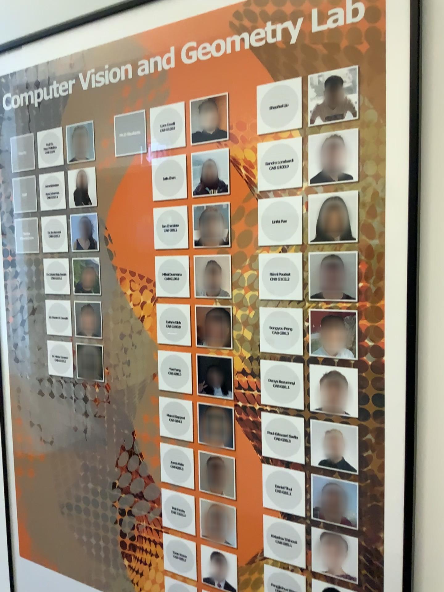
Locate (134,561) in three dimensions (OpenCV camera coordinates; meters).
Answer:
(-0.17, 0.55, 0.99)

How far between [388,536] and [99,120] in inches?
34.5

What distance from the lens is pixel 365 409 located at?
2.43ft

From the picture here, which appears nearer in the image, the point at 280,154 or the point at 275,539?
the point at 280,154

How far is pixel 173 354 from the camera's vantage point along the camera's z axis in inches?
35.6

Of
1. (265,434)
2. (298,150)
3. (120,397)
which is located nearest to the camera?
(298,150)

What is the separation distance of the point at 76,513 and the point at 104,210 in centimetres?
65

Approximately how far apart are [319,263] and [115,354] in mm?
451

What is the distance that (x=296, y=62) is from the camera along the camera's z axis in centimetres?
75

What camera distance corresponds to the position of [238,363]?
2.76 ft

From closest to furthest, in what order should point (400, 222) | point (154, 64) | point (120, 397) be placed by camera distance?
point (400, 222) → point (154, 64) → point (120, 397)

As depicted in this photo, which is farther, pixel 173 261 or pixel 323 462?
pixel 173 261

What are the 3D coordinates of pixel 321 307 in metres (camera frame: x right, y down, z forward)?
(0.15, 0.03, 0.76)

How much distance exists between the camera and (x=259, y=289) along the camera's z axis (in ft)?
2.66

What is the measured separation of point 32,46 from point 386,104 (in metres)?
0.78

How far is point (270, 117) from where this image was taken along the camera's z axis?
783mm

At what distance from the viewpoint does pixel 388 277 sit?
2.31 feet

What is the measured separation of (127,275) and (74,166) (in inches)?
10.1

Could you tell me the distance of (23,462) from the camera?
1.15 m

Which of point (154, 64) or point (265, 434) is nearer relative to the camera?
point (265, 434)

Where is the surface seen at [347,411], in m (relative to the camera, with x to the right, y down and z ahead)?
(0.19, 0.19, 0.75)

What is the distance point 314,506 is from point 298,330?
284mm

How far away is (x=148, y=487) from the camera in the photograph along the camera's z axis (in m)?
0.96
